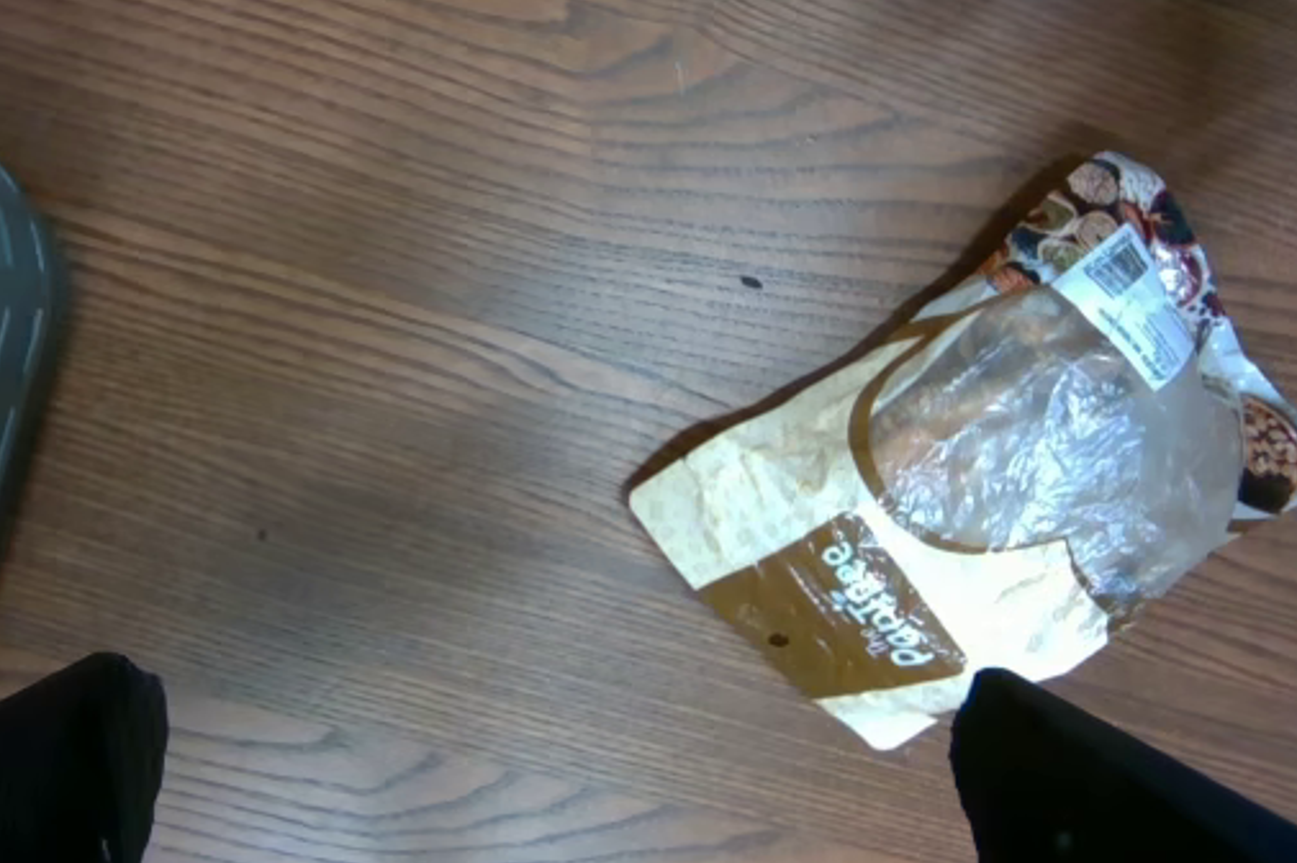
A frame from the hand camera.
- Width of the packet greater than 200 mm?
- no
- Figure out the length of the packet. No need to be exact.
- 202 mm
